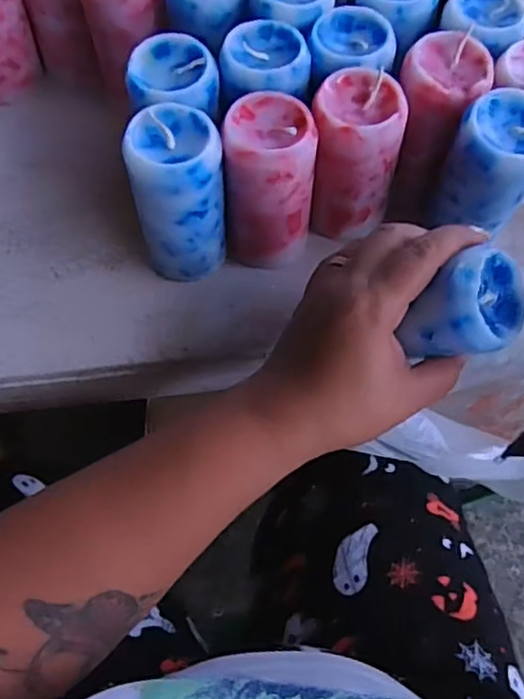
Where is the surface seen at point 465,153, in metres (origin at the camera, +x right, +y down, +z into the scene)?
(0.108, -0.104, 0.338)

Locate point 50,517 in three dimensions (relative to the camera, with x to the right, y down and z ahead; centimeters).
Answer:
(-9.6, 7.7, 29.2)

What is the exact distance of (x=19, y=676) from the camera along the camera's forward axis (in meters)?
0.272

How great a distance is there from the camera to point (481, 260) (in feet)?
0.955

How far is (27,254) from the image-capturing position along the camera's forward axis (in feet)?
1.354

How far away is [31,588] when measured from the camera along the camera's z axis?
27.8cm

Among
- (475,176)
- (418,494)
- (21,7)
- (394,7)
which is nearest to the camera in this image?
(475,176)

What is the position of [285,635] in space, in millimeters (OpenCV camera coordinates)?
(17, 208, 456)

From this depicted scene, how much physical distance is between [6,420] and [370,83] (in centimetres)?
84.2

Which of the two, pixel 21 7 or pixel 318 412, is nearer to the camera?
pixel 318 412

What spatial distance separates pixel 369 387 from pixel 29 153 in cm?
30.8

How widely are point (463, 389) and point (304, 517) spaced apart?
0.185 m

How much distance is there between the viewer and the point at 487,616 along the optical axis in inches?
17.62

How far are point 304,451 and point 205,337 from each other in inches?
4.69

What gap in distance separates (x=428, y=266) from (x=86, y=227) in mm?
235

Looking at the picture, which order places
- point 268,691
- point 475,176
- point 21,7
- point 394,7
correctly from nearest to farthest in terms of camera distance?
point 268,691, point 475,176, point 394,7, point 21,7

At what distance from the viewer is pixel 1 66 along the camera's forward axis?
0.444 metres

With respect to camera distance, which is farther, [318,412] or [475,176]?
[475,176]

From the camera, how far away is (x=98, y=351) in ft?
1.264

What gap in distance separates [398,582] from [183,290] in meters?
0.252

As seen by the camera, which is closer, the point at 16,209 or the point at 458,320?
the point at 458,320

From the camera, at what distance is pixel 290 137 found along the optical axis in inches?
13.25

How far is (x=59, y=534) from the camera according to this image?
289 millimetres
